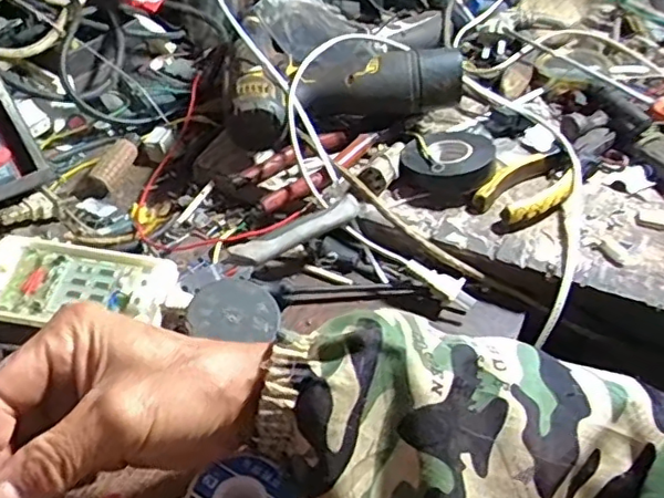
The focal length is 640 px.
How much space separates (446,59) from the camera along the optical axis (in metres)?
0.519

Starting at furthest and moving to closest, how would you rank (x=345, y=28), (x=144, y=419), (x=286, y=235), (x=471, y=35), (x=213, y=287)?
(x=471, y=35) > (x=345, y=28) > (x=286, y=235) > (x=213, y=287) > (x=144, y=419)

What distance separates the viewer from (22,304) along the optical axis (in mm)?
419

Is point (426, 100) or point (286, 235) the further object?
point (426, 100)

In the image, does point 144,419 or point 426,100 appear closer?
point 144,419

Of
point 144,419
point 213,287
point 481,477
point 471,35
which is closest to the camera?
point 144,419

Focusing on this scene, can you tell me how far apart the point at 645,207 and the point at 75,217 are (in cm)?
45.6

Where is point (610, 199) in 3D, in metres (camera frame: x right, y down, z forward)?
(0.227, -0.040, 0.526)

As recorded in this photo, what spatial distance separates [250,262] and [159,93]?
0.256 meters

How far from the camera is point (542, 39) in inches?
26.17

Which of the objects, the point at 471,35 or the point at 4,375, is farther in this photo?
the point at 471,35

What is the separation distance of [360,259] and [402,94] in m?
0.141

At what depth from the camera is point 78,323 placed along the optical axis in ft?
0.931

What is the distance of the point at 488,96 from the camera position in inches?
23.26

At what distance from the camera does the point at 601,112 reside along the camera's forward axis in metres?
0.578

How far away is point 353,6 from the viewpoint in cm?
73.0

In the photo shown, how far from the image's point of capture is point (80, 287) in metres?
0.429

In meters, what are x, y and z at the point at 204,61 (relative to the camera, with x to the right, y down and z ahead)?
(-0.134, -0.196, 0.674)

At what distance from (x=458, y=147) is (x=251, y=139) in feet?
0.556

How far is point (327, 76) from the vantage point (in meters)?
0.528

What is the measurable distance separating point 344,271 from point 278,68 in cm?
17.6

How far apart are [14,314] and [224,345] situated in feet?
0.610

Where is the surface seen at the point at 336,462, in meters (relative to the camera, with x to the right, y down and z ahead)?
(0.002, 0.093, 0.280)
